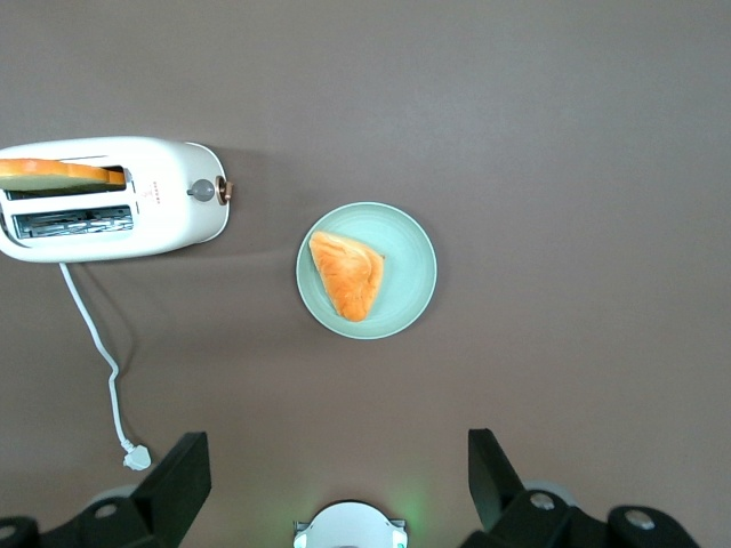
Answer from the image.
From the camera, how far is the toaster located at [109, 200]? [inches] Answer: 18.4 inches
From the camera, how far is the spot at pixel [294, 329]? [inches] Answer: 26.1 inches
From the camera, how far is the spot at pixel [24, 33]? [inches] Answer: 22.7 inches
